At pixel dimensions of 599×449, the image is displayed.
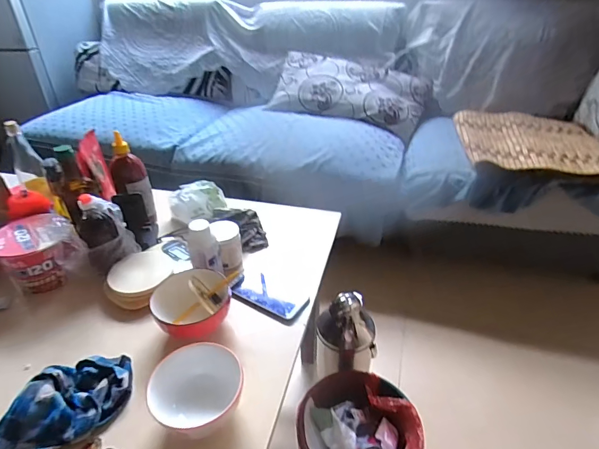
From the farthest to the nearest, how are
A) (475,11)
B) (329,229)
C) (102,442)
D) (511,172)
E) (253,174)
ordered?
1. (475,11)
2. (253,174)
3. (511,172)
4. (329,229)
5. (102,442)

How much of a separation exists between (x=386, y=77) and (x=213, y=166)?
37.11 inches

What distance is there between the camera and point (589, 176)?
127.9 cm

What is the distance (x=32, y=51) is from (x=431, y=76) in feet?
7.490

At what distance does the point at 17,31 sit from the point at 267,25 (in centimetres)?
146.0

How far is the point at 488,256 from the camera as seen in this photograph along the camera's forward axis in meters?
1.791

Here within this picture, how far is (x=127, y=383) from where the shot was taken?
1.869ft

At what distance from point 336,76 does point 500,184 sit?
928mm

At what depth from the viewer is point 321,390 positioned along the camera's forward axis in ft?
2.933

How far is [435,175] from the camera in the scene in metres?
1.408

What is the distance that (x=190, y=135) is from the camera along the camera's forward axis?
179.0 centimetres

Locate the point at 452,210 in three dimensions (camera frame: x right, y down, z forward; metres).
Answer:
(0.547, -0.050, 1.377)

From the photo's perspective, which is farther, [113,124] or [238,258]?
[113,124]

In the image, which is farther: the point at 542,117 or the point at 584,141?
the point at 542,117

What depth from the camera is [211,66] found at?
212.0 centimetres

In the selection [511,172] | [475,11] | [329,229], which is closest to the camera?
[329,229]

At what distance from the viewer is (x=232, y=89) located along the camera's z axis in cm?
214.7

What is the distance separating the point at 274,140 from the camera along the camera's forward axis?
157.7 centimetres

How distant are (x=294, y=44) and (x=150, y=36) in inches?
34.42

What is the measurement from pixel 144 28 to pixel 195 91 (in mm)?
515

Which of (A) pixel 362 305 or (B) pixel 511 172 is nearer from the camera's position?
(A) pixel 362 305

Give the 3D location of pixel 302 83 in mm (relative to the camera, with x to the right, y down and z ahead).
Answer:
(14, -685, 1853)

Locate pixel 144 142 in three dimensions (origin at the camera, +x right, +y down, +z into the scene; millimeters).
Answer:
(-721, -381, 1752)
